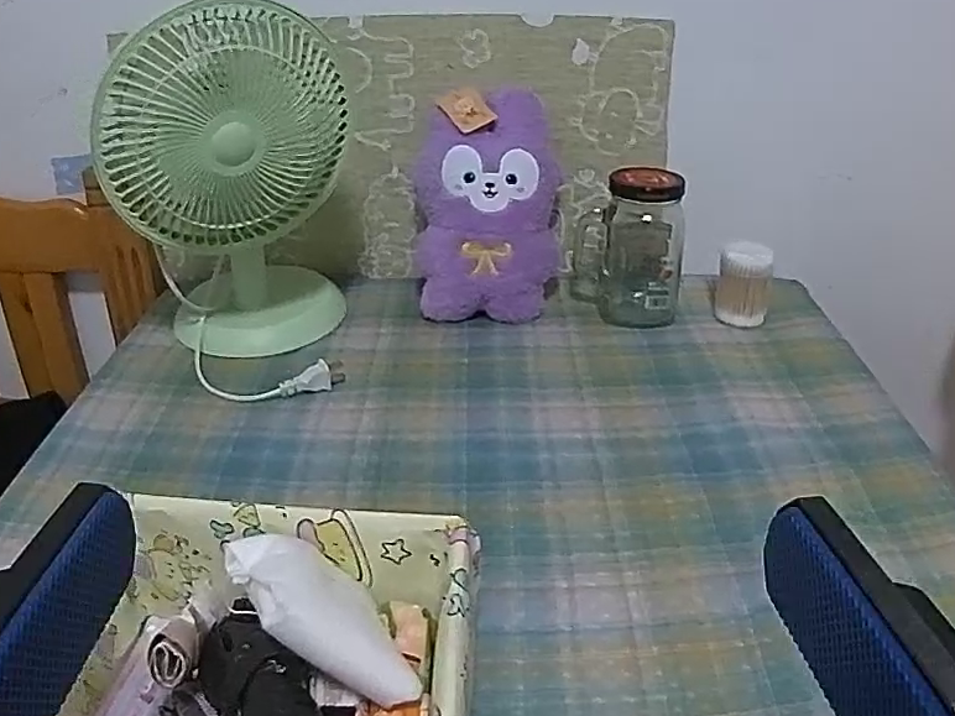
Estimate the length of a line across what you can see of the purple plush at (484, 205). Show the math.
Physical span ≈ 12.9 cm
Opposite edges: (419, 205), (554, 205)
Apparent span = 554 − 419 = 135 px
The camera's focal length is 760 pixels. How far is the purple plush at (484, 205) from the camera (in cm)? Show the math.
Distance = focal length × physical span ÷ apparent span = 760 × 12.9 ÷ 135 = 72.6 cm
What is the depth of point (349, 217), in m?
0.817
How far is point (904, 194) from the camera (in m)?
0.775
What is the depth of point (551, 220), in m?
0.747
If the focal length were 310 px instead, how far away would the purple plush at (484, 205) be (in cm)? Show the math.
Distance = focal length × physical span ÷ apparent span = 310 × 12.9 ÷ 135 = 29.6 cm
